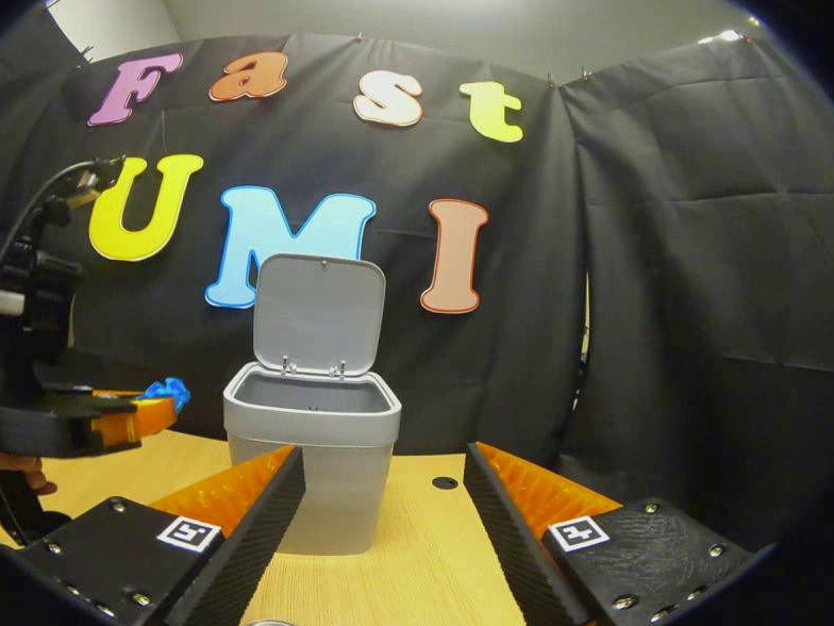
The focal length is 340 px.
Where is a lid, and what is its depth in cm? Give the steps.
Location: (318, 293)
Edges: (254, 308), (380, 322)
Span in pixels = √((380 − 254)² + (322 − 308)²) = 127 px
True span ≈ 19.2 cm
Depth = focal length × true span / span in pixels = 340 × 19.2 / 127 = 51.4 cm
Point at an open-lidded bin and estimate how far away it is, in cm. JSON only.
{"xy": [309, 399], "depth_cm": 51.5}
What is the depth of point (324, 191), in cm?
70.6
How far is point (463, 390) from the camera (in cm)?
82.3
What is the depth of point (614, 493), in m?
0.557
